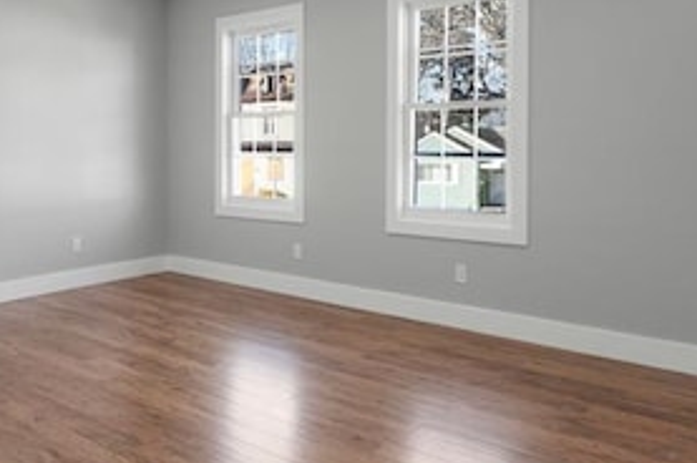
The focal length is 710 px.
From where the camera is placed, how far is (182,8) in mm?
6365

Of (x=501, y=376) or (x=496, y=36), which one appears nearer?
(x=501, y=376)

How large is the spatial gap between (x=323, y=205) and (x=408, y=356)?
5.56 feet

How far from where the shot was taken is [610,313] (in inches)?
171

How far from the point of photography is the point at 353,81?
532 cm

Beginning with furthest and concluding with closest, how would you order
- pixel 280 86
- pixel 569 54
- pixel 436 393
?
pixel 280 86, pixel 569 54, pixel 436 393

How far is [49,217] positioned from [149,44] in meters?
1.88

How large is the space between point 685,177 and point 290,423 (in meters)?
2.48

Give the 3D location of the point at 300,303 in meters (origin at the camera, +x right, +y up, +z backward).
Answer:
(-0.39, -0.53, -5.57)

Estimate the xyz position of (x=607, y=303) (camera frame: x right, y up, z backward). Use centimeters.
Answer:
(146, -38, -435)

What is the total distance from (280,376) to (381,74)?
2.39 meters

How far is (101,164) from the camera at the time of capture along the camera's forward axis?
6.06 meters

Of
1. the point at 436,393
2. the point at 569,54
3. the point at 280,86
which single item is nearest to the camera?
the point at 436,393

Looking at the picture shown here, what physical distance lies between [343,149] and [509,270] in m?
1.56

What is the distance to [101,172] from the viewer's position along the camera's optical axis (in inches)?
239

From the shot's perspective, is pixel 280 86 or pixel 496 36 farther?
pixel 280 86

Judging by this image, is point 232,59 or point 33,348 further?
point 232,59

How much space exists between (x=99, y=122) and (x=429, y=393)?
12.7 ft

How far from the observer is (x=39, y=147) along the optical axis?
5.53m

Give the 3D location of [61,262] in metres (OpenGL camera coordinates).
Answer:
(-2.40, -0.25, -5.80)

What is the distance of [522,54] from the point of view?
178 inches

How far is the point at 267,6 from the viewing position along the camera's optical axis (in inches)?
226

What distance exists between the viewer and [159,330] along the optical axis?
4679 mm
